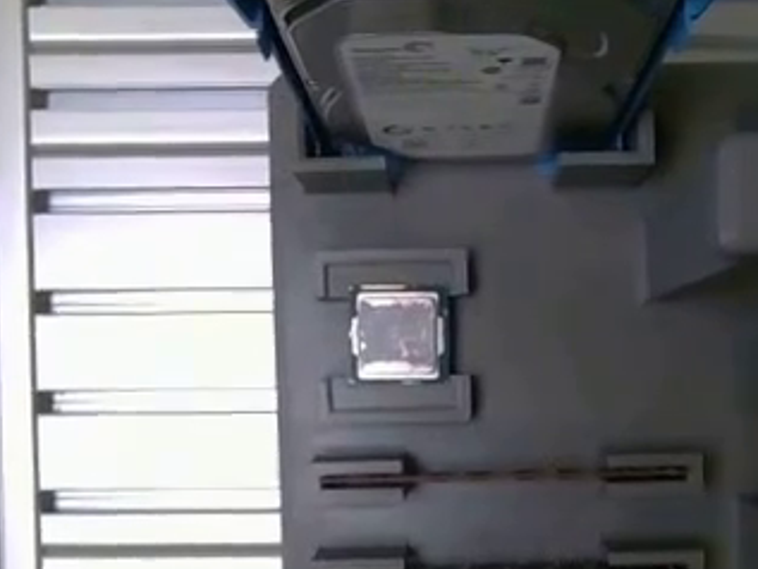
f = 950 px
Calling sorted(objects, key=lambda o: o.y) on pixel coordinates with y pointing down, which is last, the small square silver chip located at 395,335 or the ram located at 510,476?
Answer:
The ram.
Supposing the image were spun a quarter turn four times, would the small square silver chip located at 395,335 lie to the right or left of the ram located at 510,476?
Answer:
Left.
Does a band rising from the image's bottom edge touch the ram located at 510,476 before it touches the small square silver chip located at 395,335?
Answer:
Yes.
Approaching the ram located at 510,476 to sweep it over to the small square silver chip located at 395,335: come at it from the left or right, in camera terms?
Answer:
Right.
